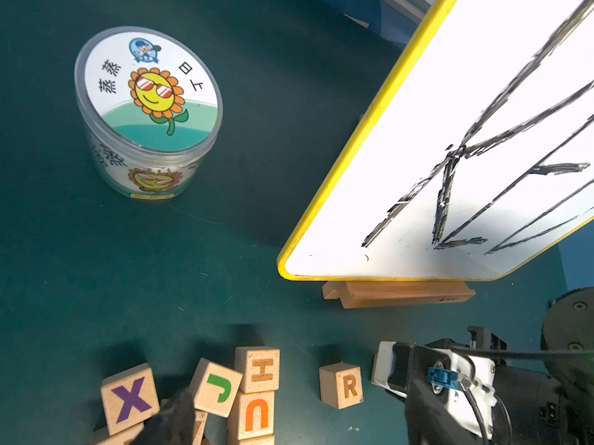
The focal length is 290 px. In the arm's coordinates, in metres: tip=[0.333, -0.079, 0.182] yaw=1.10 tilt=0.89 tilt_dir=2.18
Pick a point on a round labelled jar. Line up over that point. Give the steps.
Round labelled jar: pixel (149, 110)
Spot straight below the gripper: (192, 346)
Offset right in the picture ≈ -0.056 m
Offset up in the picture ≈ 0.133 m
Picture right, in the arm's axes = (cos(yaw), sin(yaw)) = (cos(1.10), sin(1.10)) = (0.454, 0.891)
Picture up, in the arm's axes = (-sin(yaw), cos(yaw)) = (-0.891, 0.454)
Move = offset right * picture right + offset up * picture up = -0.056 * (0.454, 0.891) + 0.133 * (-0.891, 0.454) = (-0.144, 0.010) m
Target = tip + move = (0.333, -0.079) + (-0.144, 0.010) = (0.189, -0.069) m
Distance to move = sqrt((-0.144)^2 + 0.010^2) = 0.144 m
Lined up before the move (within 0.02 m)? 0.144 >= 0.02, so no
